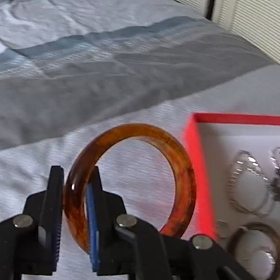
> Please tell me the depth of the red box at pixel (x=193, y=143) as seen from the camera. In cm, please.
26.8 centimeters
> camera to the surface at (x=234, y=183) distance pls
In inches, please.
10.9 inches
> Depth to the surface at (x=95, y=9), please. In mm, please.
600 millimeters
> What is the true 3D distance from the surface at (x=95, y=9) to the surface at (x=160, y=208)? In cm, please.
56.8 centimeters
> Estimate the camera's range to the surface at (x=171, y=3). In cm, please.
67.9 centimeters
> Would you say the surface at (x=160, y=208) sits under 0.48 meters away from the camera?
Yep
